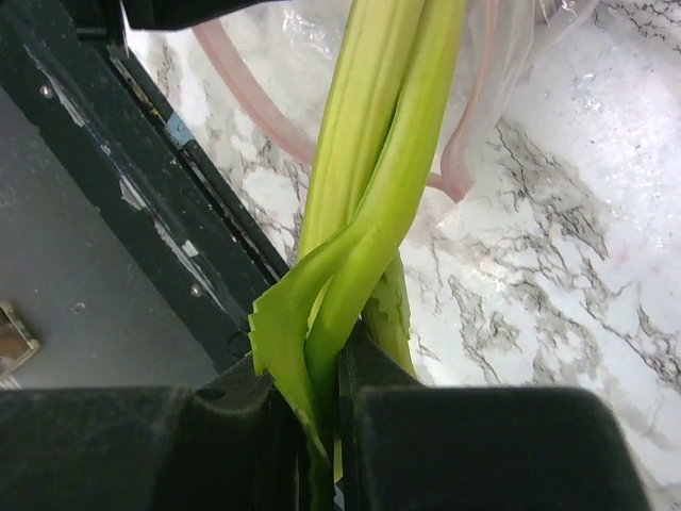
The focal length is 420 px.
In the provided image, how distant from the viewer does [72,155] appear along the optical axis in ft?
1.369

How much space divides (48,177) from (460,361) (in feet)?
1.496

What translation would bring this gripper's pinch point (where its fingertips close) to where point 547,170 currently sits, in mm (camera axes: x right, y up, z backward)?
(136, 75, -114)

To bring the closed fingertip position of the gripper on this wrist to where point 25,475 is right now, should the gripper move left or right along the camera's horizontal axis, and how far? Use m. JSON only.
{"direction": "left", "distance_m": 0.017}

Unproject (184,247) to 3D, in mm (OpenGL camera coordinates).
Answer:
(-154, 10, -403)

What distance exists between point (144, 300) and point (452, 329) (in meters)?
0.325

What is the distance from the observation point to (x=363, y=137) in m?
0.105

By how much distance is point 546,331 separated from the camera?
29.7 centimetres

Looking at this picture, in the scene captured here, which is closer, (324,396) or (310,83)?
(324,396)

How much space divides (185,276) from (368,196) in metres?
0.347

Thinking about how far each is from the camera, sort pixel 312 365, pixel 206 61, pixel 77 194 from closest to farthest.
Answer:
pixel 312 365
pixel 206 61
pixel 77 194

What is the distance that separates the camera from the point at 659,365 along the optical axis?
27.6 centimetres

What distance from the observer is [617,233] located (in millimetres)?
260

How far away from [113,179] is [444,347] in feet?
1.143

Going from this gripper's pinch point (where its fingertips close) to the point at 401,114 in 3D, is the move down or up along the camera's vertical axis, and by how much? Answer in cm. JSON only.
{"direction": "up", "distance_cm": 5.5}

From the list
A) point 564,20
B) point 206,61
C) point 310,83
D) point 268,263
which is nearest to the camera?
point 564,20

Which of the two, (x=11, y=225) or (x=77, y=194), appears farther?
(x=11, y=225)

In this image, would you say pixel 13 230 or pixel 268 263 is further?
pixel 13 230

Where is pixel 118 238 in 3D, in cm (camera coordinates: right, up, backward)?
(-23.4, 2.0, -43.2)

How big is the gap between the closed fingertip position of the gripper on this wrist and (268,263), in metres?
0.235

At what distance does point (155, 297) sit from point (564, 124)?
402 mm

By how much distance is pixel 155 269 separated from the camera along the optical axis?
16.74 inches

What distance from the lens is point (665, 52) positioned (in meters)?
0.223

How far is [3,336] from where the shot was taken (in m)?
0.566

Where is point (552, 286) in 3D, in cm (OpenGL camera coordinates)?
(14.4, -2.0, -28.6)

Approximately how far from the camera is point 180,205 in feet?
1.277
